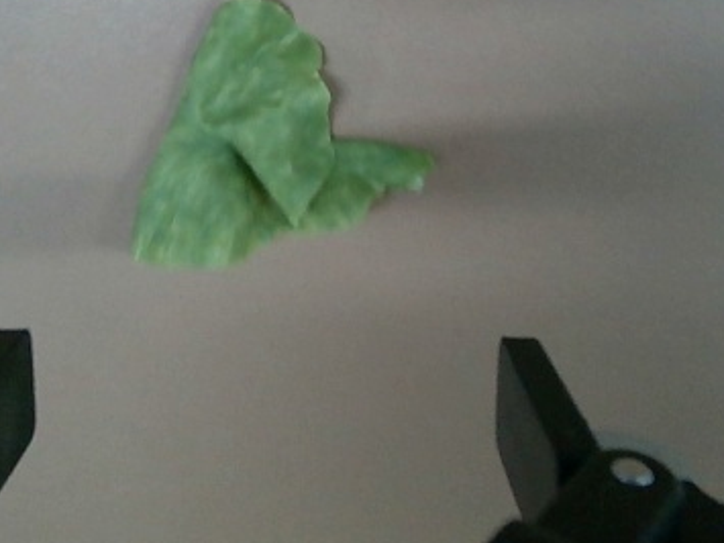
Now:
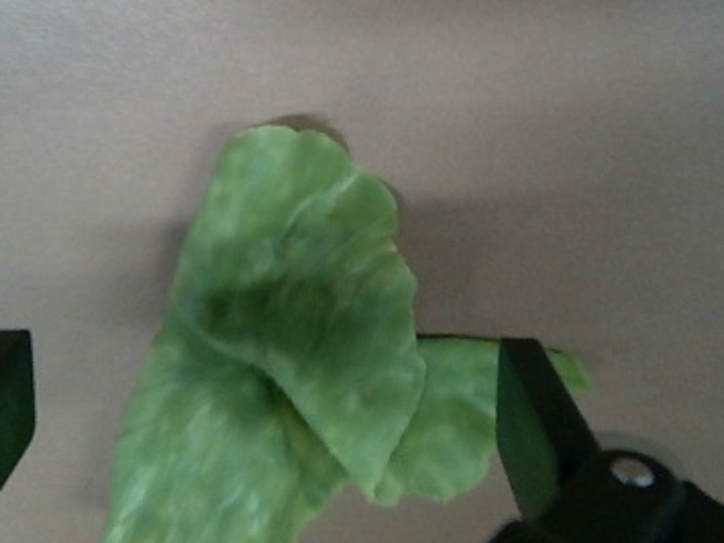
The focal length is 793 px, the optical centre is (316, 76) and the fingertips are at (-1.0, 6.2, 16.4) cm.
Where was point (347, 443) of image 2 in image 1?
[283, 193]
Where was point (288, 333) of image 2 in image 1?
[251, 125]
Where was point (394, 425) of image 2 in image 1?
[313, 185]
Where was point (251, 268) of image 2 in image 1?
[230, 83]
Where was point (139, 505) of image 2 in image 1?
[155, 226]
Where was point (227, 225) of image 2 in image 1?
[216, 56]
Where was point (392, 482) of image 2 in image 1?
[309, 217]
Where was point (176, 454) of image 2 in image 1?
[179, 195]
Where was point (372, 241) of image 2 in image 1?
[305, 72]
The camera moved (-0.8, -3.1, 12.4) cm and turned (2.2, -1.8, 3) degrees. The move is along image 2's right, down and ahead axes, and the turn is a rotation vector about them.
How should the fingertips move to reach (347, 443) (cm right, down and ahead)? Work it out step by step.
Match in image 1: (283, 193)
Lens distortion: small
Corrected for the turn = (283, 193) rotated by (-2.2, 1.8, -3) degrees = (315, 225)
Disparity in y = 225 - 443 = -218 px
Pixels from centre = 225 - 76 = 149 px
Depth = (focal length × move down - pixels from centre × move ahead) / disparity = (793 × (-3.1) - 149 × 12.4) / (-218) = (-2458.3 - 1847.6) / (-218) = -4305.9 / (-218) = 19.8 cm
Right of the camera = (x - centre x) × depth / focal length = (347 - 316) × 19.8 / 793 = 0.8 cm
Down from the camera = (y - centre y) × depth / focal length = (443 - 76) × 19.8 / 793 = 9.2 cm
Offset = (right, down, depth) - fingertips = (0.8, 9.2, 19.8) - (-1.0, 6.2, 16.4) = (1.8, 3.0, 3.4) cm
Is that point where the fingertips would close? no
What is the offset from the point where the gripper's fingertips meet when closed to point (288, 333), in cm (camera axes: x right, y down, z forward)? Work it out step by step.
Match in image 1: (251, 125)
Lens distortion: small
Corrected for the turn = (251, 125) rotated by (-2.2, 1.8, -3) degrees = (279, 158)
Disparity in y = 158 - 333 = -175 px
Pixels from centre = 158 - 76 = 82 px
Depth = (focal length × move down - pixels from centre × move ahead) / disparity = (793 × (-3.1) - 82 × 12.4) / (-175) = (-2458.3 - 1016.8) / (-175) = -3475.1 / (-175) = 19.9 cm
Right of the camera = (x - centre x) × depth / focal length = (288 - 316) × 19.9 / 793 = -0.7 cm
Down from the camera = (y - centre y) × depth / focal length = (333 - 76) × 19.9 / 793 = 6.4 cm
Offset = (right, down, depth) - fingertips = (-0.7, 6.4, 19.9) - (-1.0, 6.2, 16.4) = (0.3, 0.2, 3.5) cm
Is that point where the fingertips would close? no
